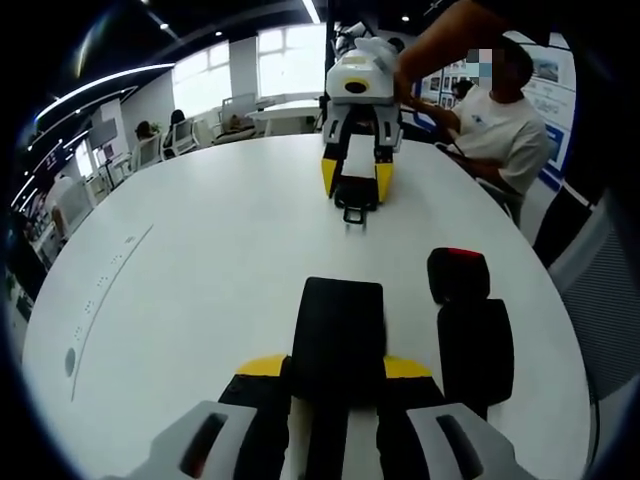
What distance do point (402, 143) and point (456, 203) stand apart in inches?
13.27

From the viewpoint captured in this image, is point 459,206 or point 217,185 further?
point 217,185

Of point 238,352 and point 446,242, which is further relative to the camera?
point 446,242

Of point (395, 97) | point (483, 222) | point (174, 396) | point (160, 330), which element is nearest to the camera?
point (174, 396)

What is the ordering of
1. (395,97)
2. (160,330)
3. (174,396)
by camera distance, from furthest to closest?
(395,97) → (160,330) → (174,396)

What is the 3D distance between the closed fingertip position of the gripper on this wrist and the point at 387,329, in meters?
0.043

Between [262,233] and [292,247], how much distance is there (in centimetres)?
4.2

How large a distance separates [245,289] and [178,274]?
8.2 centimetres

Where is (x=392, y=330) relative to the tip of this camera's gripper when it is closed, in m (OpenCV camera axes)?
(0.040, -0.008, 0.020)

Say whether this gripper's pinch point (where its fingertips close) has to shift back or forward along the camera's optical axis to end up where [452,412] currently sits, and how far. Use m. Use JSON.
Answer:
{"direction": "back", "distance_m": 0.067}

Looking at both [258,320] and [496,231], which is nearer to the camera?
[258,320]

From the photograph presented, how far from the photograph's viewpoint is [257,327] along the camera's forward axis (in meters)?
0.137

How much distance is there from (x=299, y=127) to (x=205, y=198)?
2.414m

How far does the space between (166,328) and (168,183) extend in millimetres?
393

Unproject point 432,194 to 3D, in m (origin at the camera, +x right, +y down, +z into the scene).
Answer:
(0.154, -0.094, 0.282)

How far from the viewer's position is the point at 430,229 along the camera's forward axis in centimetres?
21.8

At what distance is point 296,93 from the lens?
324.1 centimetres

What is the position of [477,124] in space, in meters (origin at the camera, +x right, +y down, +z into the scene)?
(0.647, -0.582, 0.619)

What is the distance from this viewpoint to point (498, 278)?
0.166 m

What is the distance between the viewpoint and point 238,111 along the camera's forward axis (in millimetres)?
2040

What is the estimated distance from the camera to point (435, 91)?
7.316 feet

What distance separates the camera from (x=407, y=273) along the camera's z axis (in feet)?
0.567

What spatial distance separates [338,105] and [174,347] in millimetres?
316

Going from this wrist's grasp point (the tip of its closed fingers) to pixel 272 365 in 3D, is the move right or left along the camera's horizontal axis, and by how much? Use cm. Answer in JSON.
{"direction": "left", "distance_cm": 3.1}

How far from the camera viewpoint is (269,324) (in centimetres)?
13.9

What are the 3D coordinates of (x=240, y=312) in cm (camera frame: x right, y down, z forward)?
(-6.7, 4.2, 14.5)

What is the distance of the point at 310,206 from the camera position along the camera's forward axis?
9.73 inches
